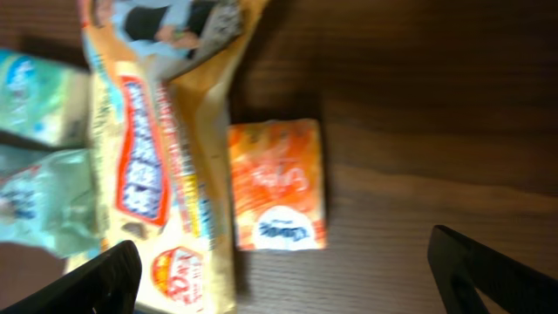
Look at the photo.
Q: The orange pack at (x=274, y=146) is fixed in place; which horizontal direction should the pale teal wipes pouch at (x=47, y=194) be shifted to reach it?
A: Right
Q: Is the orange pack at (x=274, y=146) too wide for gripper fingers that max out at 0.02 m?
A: Yes
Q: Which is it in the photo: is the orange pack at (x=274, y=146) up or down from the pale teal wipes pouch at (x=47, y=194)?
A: Up
